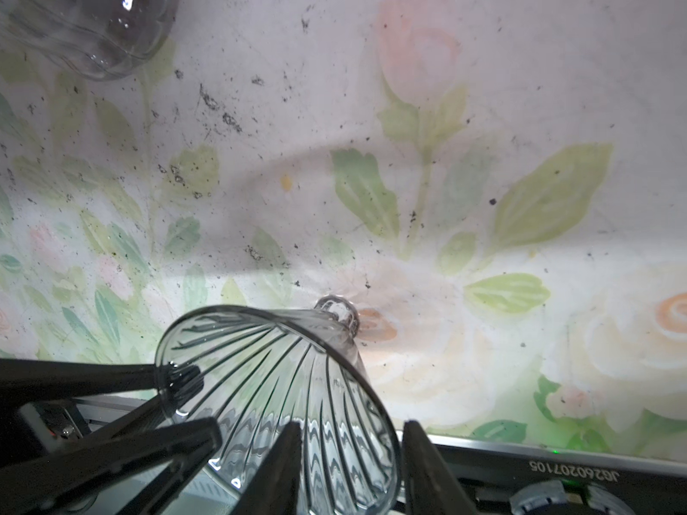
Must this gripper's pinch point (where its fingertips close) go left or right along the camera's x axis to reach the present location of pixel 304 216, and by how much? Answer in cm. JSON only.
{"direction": "left", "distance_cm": 2.5}

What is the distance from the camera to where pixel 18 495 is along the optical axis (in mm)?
75

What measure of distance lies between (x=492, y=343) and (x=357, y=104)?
5.46 inches

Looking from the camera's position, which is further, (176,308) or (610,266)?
(176,308)

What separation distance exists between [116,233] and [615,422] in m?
0.346

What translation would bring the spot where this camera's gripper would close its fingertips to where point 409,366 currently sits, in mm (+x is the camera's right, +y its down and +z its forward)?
(41, 10, 89)

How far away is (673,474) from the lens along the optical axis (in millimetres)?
135

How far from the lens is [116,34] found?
14.6 cm

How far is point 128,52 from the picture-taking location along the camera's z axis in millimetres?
156

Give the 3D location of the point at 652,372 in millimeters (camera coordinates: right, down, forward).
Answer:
(153, 53, 135)

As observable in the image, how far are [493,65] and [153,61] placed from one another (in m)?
0.181

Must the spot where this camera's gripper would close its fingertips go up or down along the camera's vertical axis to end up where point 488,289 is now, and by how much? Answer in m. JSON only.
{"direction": "up", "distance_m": 0.039}

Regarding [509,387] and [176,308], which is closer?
[509,387]

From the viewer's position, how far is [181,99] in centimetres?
17.5

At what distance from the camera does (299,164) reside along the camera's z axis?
0.163 metres

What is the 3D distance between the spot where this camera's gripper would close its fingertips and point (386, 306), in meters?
0.089

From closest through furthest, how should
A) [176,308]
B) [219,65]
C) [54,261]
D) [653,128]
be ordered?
[653,128]
[219,65]
[176,308]
[54,261]

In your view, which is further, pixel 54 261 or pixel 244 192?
pixel 54 261

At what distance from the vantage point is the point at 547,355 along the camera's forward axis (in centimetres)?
15.0

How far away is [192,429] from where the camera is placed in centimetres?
10.6

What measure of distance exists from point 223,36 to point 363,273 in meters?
0.137

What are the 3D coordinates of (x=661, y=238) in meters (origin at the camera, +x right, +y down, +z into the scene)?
(0.136, -0.008, 0.119)

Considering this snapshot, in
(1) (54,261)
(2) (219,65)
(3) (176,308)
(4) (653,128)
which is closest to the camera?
(4) (653,128)

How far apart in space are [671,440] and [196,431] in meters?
0.231

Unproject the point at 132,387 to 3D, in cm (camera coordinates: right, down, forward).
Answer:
(-9.4, 5.5, 12.9)

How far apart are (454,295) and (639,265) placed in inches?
3.12

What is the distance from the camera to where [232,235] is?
0.637ft
